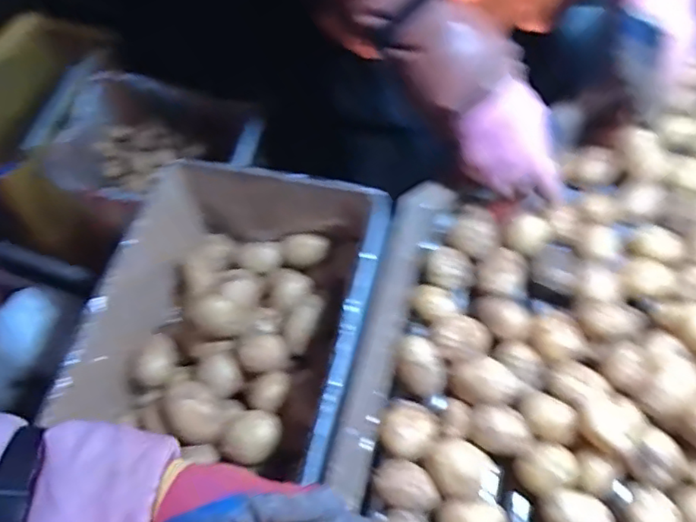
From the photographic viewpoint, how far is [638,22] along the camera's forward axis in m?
0.619

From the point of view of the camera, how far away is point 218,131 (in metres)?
1.007

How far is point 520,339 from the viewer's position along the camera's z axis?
1.934 ft

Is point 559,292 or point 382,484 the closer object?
point 382,484

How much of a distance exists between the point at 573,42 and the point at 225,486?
76.8 cm

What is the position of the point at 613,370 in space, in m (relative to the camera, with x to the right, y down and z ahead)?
(0.261, 0.108, 0.568)

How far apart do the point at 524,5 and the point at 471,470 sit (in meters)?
0.581

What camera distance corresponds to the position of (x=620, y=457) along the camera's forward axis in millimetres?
522

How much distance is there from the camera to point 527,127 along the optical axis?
0.566 meters

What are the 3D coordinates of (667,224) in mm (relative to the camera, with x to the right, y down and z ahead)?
(370, -42, 664)

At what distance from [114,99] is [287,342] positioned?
1.670 ft

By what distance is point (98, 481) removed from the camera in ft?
1.223

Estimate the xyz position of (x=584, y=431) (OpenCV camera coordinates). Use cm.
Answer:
(21.4, 15.4, 52.4)

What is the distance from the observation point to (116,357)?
2.136ft

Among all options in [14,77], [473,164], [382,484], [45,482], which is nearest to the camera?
[45,482]

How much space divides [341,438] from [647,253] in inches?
15.39

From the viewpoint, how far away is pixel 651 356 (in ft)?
1.847

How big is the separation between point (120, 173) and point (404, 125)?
0.463m

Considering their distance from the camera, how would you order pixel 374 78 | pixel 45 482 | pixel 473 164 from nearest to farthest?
pixel 45 482 → pixel 473 164 → pixel 374 78

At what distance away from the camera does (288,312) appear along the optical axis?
27.57 inches

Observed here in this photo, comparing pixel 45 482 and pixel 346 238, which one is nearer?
pixel 45 482

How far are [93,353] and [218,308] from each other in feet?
0.427

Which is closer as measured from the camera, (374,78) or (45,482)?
(45,482)
